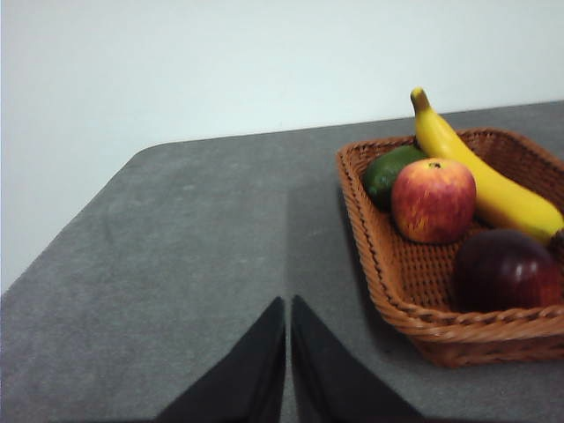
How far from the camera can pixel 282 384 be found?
11.3cm

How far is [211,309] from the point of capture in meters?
0.326

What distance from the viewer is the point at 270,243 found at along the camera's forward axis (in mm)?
405

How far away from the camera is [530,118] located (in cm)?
65.1

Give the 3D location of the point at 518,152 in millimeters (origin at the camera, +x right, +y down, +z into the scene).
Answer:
(234, -61, 410)

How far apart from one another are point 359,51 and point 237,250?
44.4 centimetres

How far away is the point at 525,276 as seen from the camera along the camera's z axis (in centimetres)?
23.4

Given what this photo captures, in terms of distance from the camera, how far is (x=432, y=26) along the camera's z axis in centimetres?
65.7

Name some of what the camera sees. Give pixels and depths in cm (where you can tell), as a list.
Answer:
- wicker basket [389, 264]
- dark green fruit [389, 171]: 39.2 cm
- red-orange apple [433, 199]: 32.2 cm
- banana [479, 181]: 36.7 cm

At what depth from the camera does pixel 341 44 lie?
66.6cm

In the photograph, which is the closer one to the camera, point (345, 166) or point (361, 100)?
point (345, 166)

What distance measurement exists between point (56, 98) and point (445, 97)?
2.229 feet

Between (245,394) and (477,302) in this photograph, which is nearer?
(245,394)

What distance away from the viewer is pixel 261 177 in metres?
0.558

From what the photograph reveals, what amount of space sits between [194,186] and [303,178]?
6.02 inches

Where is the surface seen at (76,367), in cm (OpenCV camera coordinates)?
(-15.2, 11.1, 28.8)

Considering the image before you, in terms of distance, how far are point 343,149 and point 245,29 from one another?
330 mm

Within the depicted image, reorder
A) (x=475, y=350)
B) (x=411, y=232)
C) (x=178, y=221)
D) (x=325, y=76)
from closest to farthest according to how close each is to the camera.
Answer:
(x=475, y=350) < (x=411, y=232) < (x=178, y=221) < (x=325, y=76)
